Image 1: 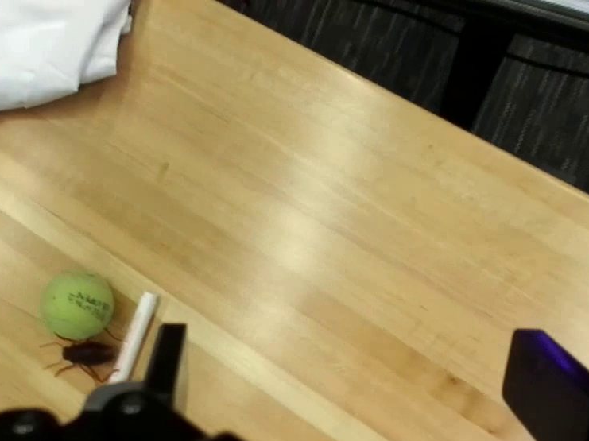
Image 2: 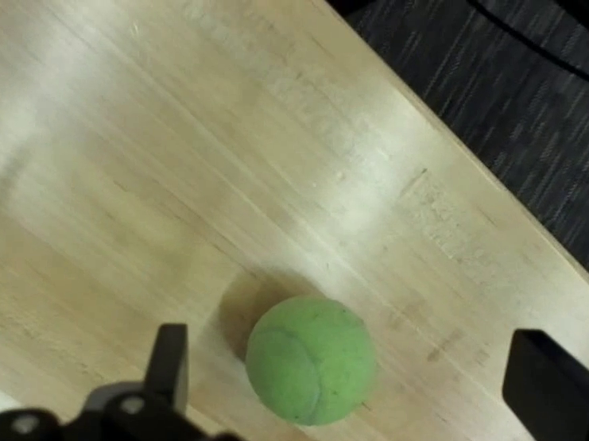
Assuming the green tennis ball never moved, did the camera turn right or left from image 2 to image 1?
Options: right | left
right
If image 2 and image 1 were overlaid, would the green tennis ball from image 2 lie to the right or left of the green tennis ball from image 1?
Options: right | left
right
